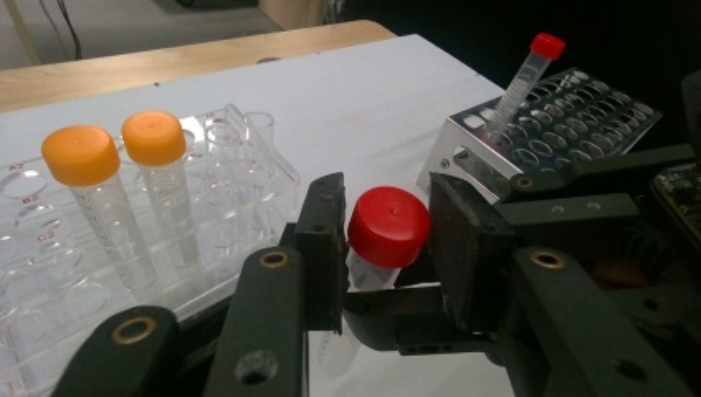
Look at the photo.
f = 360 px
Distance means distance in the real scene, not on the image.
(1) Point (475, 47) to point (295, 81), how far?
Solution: 31.3 inches
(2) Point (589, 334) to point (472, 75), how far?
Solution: 20.3 inches
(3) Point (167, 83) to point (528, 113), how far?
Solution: 13.4 inches
